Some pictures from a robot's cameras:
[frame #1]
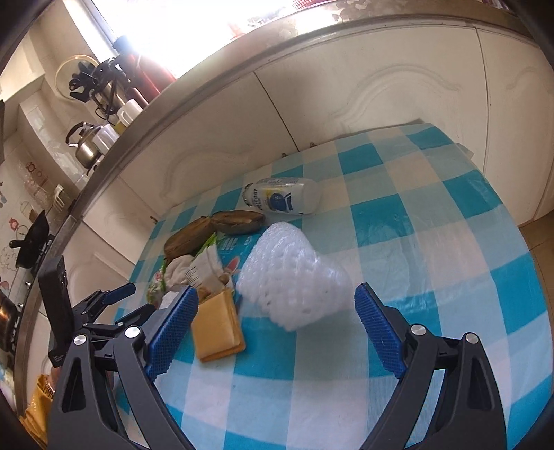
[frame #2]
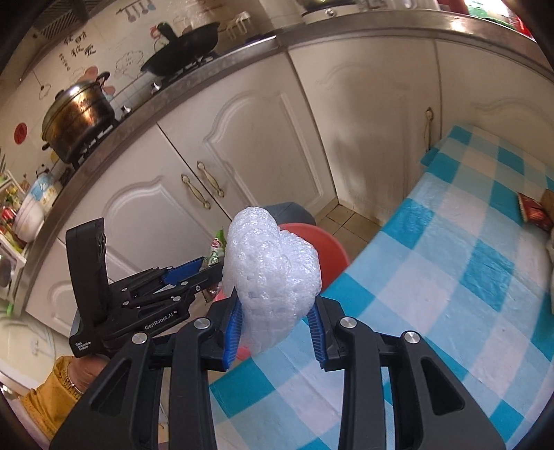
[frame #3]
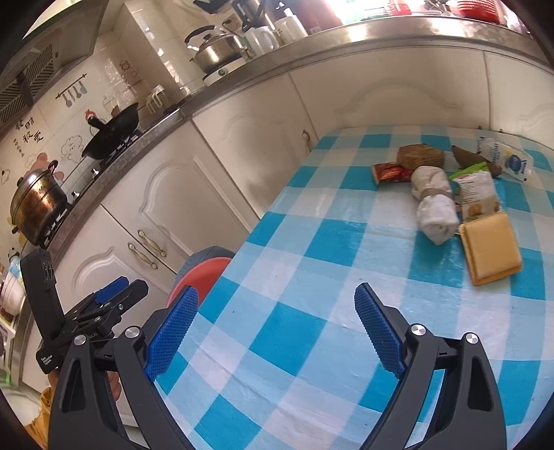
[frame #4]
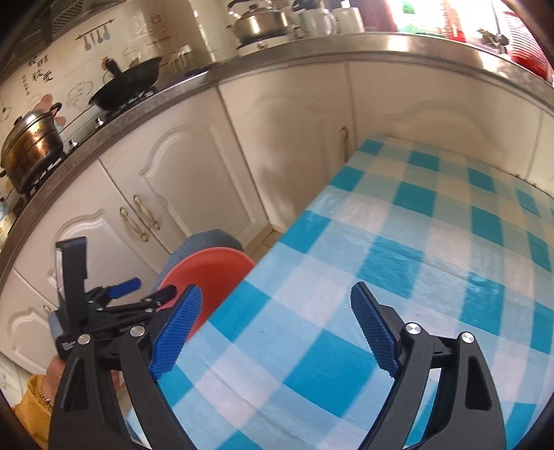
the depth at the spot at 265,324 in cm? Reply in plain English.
In camera coordinates, the spot at 265,324 has a depth of 17.5 cm.

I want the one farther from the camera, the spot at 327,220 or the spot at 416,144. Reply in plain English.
In terms of distance to the camera, between the spot at 327,220 and the spot at 416,144 the larger belongs to the spot at 416,144.

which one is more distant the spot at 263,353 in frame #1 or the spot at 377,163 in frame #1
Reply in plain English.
Of the spot at 263,353 in frame #1 and the spot at 377,163 in frame #1, the camera is farther from the spot at 377,163 in frame #1.

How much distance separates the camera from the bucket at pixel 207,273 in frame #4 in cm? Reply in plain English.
The distance between the lens and the bucket at pixel 207,273 in frame #4 is 39.6 cm.

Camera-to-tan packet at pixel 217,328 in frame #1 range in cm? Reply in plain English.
Relative to the camera, the tan packet at pixel 217,328 in frame #1 sits at a depth of 17.2 cm.

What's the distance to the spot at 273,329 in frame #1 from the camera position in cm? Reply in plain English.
The spot at 273,329 in frame #1 sits 17.0 cm from the camera.

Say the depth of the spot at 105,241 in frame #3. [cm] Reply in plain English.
As far as I can tell, the spot at 105,241 in frame #3 is 47.8 cm from the camera.

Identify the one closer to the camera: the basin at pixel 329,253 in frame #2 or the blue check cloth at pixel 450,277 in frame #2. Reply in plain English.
Depth-wise, of the basin at pixel 329,253 in frame #2 and the blue check cloth at pixel 450,277 in frame #2, the nearer is the blue check cloth.

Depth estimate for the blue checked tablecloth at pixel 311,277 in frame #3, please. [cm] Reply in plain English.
The distance from the camera to the blue checked tablecloth at pixel 311,277 in frame #3 comes out to 20.8 cm.

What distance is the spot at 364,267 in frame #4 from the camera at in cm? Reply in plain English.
From the lens, the spot at 364,267 in frame #4 is about 19.0 cm away.

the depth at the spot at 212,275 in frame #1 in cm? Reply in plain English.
The distance between the lens and the spot at 212,275 in frame #1 is 20.4 cm.

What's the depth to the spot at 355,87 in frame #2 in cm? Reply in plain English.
The spot at 355,87 in frame #2 has a depth from the camera of 41.3 cm.

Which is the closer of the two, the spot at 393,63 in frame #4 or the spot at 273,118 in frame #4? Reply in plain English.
In the comparison between the spot at 393,63 in frame #4 and the spot at 273,118 in frame #4, the closer to the camera is the spot at 393,63 in frame #4.

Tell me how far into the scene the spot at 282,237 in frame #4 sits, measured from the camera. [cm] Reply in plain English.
From the lens, the spot at 282,237 in frame #4 is about 24.2 cm away.

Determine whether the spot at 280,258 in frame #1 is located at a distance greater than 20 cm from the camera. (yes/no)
no

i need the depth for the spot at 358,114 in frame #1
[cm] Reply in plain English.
From the lens, the spot at 358,114 in frame #1 is about 28.6 cm away.

